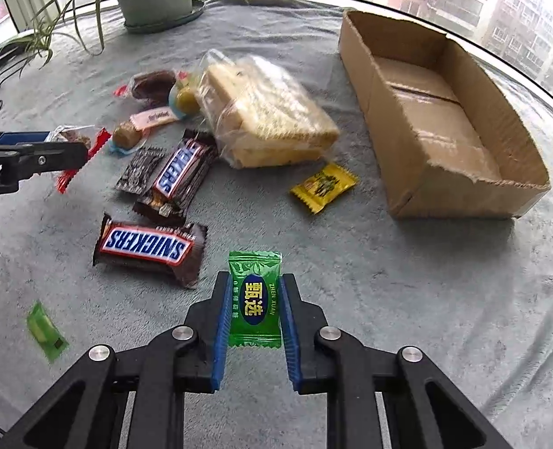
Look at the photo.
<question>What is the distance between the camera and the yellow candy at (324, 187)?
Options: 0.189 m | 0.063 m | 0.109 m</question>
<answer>0.189 m</answer>
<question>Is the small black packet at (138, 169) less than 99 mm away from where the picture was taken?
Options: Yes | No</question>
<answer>No</answer>
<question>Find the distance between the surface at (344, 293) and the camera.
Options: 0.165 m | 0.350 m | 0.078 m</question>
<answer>0.165 m</answer>
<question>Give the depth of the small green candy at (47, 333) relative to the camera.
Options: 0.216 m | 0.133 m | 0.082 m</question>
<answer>0.133 m</answer>
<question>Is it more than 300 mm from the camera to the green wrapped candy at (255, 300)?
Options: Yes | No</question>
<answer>No</answer>
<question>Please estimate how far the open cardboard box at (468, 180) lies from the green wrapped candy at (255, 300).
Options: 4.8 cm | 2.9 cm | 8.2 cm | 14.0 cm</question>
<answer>14.0 cm</answer>
